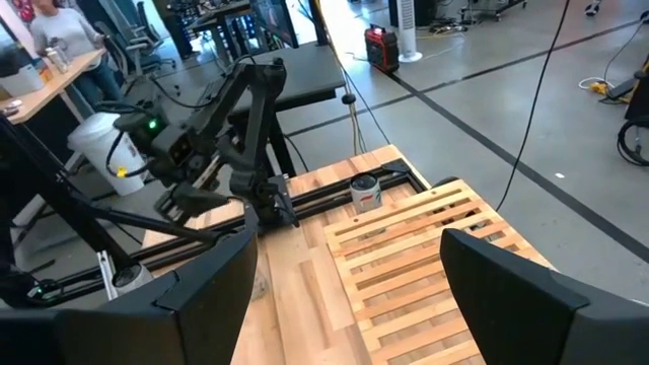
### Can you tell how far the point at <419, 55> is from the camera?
~375 centimetres

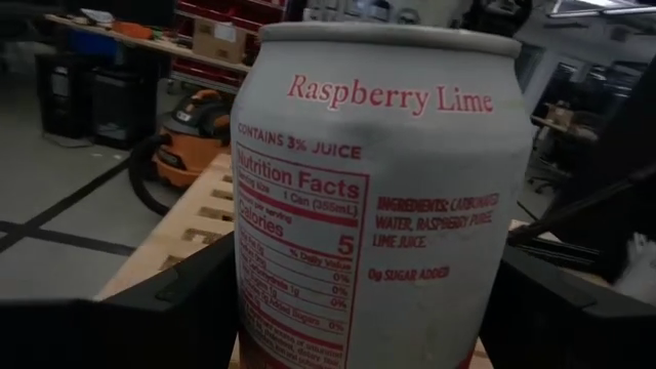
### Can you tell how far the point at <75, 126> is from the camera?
~228 centimetres

